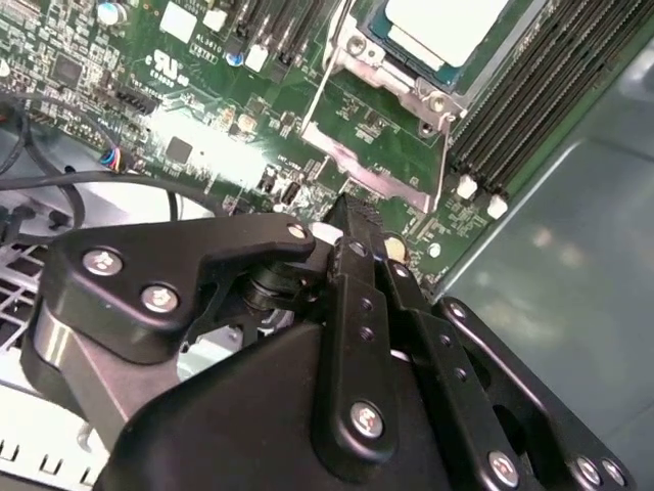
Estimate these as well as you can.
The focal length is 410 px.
Of the two, the motherboard socket @ [380, 153] and the cpu @ [441, 25], the one nearest the camera is the cpu.
The spot at [260, 160] is at a depth of 8.2 inches.
Between the spot at [472, 273] and the spot at [466, 335], the one more in the foreground is the spot at [466, 335].
The camera is separated from the spot at [42, 124] by 8.2 inches.
The spot at [359, 234] lies at roughly 5.8 inches from the camera.
From the look of it, the spot at [543, 329] is 8.0 inches from the camera.
